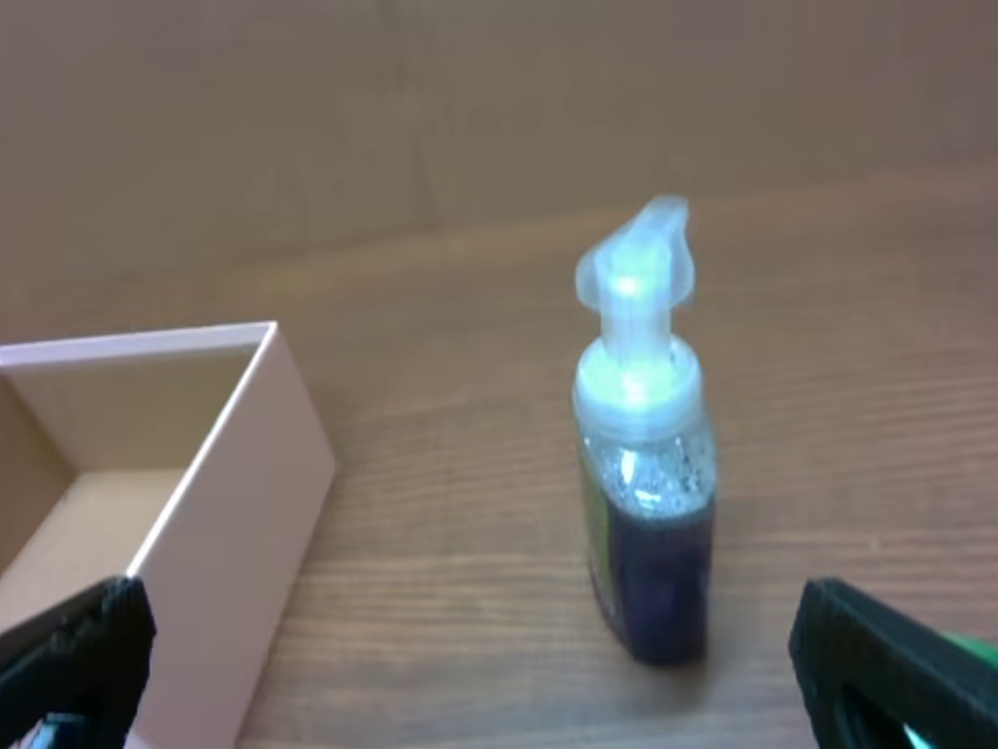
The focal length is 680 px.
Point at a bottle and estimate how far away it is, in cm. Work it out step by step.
Pixel: (641, 417)
Opposite edges: (579, 439), (709, 426)
Size in pixels = √((709 − 579)² + (439 − 426)²) = 131 px
Physical size ≈ 4.3 cm
Depth = focal length × physical size / size in pixels = 680 × 4.3 / 131 = 22.3 cm
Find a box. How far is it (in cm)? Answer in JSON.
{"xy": [119, 454], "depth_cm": 42.6}
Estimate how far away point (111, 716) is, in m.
0.087
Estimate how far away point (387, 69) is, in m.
0.546
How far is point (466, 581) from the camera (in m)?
0.323
